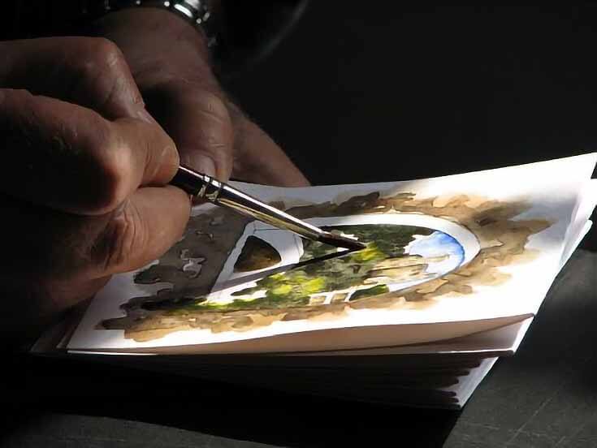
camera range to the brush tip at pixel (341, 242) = 403 millimetres
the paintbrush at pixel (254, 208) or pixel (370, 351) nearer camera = pixel (370, 351)
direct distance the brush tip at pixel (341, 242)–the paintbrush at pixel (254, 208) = 26 millimetres
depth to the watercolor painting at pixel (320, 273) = 389 millimetres
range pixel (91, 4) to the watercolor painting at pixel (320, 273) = 250 millimetres
